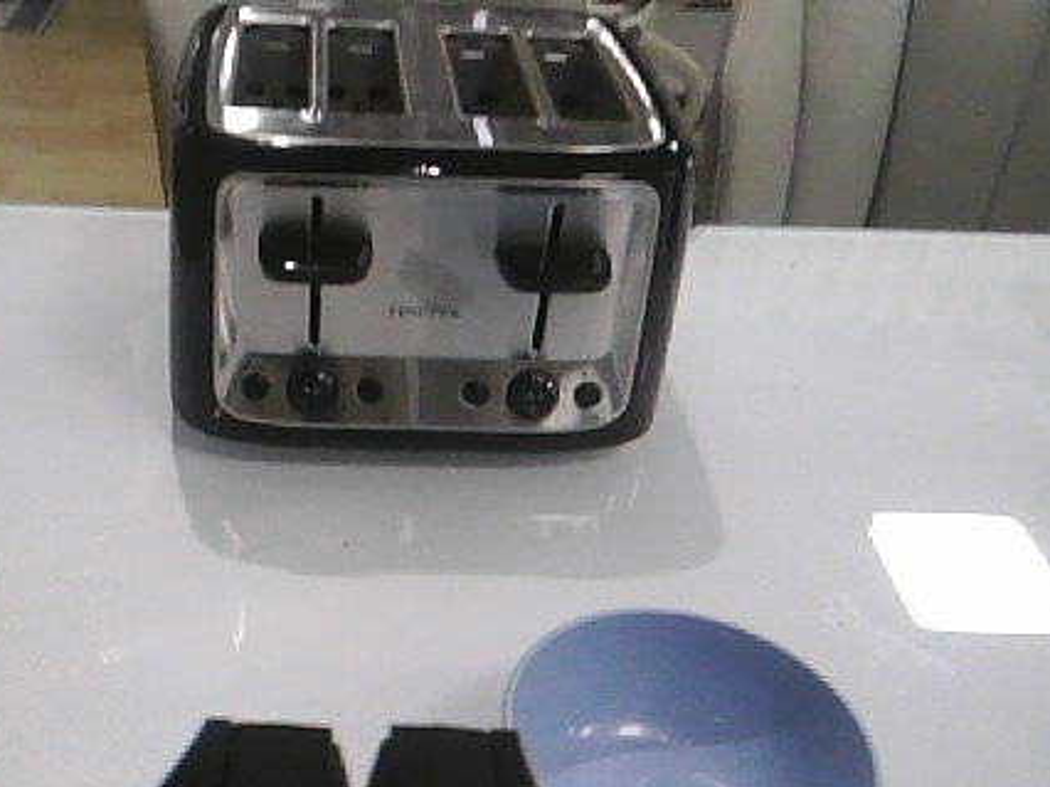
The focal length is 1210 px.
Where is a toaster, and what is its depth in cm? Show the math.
Position in the image: (427, 196)
Opposite edges: (174, 218), (687, 228)
Apparent size = sqrt((687 - 174)**2 + (228 - 218)**2) = 513 px
Actual size ~ 24.8 cm
Distance from the camera = focal length * actual size / apparent size = 1210 * 24.8 / 513 = 58.5 cm
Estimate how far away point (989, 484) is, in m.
0.672
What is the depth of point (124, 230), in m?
0.863
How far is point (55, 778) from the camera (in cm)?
48.5
